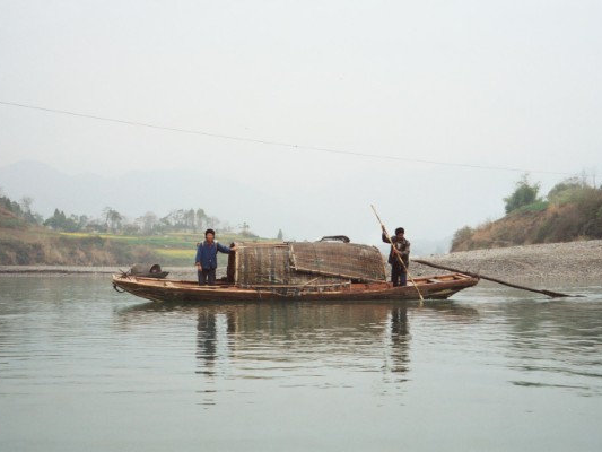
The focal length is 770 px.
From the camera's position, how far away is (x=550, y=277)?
32.0 metres

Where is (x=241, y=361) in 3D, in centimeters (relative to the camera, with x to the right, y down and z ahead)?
(-77, 174, 991)

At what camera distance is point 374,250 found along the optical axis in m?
20.9

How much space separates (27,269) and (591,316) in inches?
1862

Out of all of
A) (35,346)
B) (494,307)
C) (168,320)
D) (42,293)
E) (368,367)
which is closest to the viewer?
(368,367)

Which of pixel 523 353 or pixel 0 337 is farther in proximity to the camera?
pixel 0 337

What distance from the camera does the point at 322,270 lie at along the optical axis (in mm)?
20029

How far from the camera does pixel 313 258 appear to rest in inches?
790

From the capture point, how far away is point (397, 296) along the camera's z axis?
20.2m

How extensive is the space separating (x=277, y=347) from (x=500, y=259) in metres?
25.8

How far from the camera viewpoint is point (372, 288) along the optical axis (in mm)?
20228

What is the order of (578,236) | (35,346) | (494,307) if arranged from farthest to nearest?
(578,236)
(494,307)
(35,346)

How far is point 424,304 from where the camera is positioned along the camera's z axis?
65.3 feet

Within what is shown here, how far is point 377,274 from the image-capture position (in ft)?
67.4

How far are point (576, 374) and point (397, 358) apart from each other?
2311mm

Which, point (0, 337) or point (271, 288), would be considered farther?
point (271, 288)

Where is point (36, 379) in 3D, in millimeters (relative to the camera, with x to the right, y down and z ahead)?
(-2962, 1715, 8628)

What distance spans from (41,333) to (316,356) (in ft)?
18.8

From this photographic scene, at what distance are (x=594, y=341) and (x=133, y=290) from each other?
11799 mm

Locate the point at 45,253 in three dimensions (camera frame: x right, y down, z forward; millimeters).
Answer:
(-22490, 2438, 67833)

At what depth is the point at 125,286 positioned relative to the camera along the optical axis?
19.6 m

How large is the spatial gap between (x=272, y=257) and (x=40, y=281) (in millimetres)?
23695

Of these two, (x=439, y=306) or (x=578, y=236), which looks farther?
(x=578, y=236)
